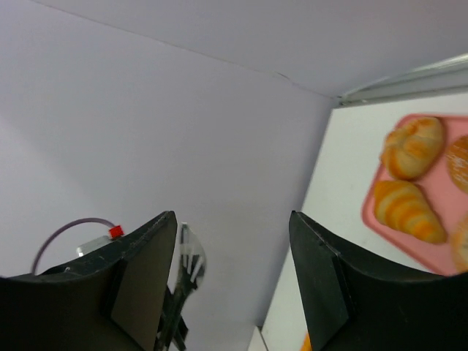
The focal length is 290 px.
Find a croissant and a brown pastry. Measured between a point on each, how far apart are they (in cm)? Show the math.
Croissant: at (402, 208), depth ≈ 42.9 cm
Brown pastry: at (457, 151), depth ≈ 36.2 cm
Gap across the image ≈ 8.6 cm
Depth gap = 42.9 − 36.2 = 6.7 cm
Distance = √(gap across the image² + depth gap²) = √(8.6² + 6.7²) = 10.9 cm
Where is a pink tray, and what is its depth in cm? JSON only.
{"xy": [447, 200], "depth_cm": 40.4}
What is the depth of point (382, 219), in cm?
46.7
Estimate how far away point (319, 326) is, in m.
0.095
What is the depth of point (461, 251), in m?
0.337
